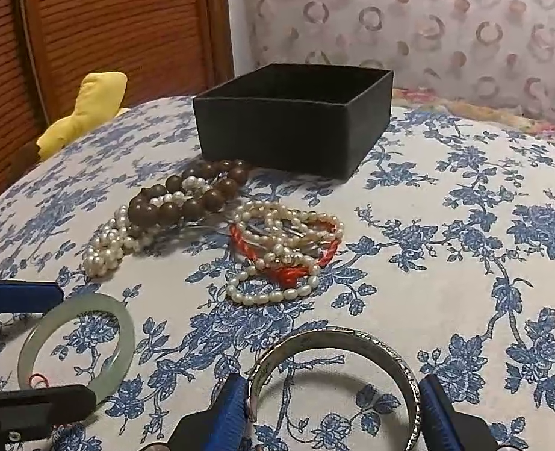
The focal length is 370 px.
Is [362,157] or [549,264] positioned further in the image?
[362,157]

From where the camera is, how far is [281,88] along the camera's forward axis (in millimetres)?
372

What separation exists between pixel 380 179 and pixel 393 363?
6.54 inches

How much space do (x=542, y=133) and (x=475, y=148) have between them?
41.65 inches

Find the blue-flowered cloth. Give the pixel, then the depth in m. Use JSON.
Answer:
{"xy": [546, 270], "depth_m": 0.167}

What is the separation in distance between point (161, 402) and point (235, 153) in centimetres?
20.1

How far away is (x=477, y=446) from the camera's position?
0.215ft

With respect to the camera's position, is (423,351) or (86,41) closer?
(423,351)

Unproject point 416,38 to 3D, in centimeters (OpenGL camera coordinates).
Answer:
(71.3, 107.0, -177.3)

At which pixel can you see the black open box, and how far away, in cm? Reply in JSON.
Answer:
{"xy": [293, 138], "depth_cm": 25.7}

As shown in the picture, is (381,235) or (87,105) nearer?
(381,235)

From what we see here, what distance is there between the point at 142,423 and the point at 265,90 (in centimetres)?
32.2

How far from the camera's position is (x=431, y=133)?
32.5 cm

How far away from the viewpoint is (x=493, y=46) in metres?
1.58

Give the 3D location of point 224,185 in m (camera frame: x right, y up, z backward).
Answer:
(-0.033, 0.025, -0.228)

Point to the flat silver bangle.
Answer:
[410,385]

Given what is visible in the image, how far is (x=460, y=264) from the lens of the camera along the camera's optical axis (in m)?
0.18

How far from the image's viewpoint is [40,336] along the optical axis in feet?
0.56

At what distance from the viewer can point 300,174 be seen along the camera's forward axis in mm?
272

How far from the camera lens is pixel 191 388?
0.458ft
